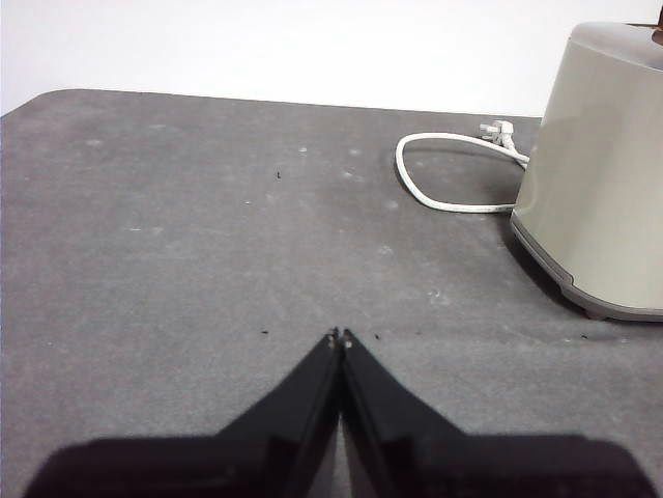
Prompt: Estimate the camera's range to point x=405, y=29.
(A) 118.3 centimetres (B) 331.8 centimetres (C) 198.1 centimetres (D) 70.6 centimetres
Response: (D) 70.6 centimetres

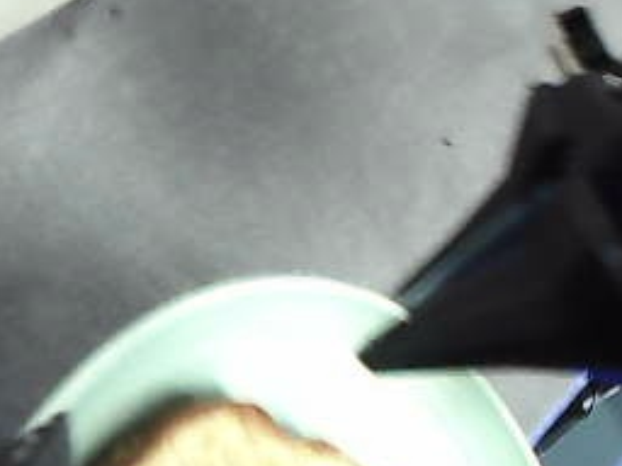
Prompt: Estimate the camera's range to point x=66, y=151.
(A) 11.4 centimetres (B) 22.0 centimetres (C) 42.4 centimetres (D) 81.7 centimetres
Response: (C) 42.4 centimetres

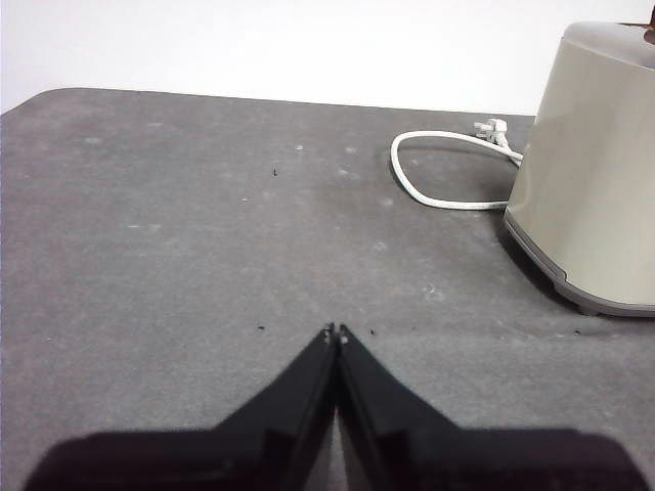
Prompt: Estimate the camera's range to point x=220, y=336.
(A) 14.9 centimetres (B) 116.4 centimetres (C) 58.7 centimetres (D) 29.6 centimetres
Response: (D) 29.6 centimetres

